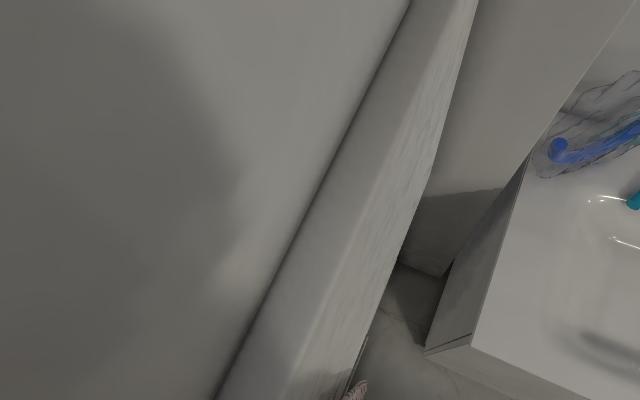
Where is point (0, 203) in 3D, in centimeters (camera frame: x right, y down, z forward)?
(-5.8, 0.1, 7.3)

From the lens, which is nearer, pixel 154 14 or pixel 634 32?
pixel 154 14

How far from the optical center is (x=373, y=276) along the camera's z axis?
1.417ft

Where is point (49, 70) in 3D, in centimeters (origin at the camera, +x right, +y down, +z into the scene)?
(-4.9, -2.3, 7.3)

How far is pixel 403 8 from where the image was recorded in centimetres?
29.0

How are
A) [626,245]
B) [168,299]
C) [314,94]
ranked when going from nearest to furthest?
[168,299], [314,94], [626,245]

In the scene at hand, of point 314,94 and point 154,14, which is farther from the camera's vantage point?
point 314,94

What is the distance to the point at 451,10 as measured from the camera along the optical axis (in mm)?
289

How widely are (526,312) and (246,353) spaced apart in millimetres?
556

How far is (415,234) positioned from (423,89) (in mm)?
937

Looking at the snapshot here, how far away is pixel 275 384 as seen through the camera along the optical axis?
207 mm

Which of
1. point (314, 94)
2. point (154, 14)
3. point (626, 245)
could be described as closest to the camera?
point (154, 14)

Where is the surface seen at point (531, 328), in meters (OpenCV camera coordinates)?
(0.324, 0.197, 0.619)

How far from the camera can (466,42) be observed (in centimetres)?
47.6

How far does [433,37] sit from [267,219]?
18.3 centimetres

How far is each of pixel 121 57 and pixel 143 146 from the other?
23 millimetres

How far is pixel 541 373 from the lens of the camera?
1.949 ft

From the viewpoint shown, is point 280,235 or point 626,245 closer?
point 280,235

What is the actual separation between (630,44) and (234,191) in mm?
688

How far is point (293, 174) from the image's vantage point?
0.670ft

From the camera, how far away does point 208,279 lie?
6.25 inches

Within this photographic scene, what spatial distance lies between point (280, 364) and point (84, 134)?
6.44 inches

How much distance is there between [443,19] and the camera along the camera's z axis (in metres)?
0.29
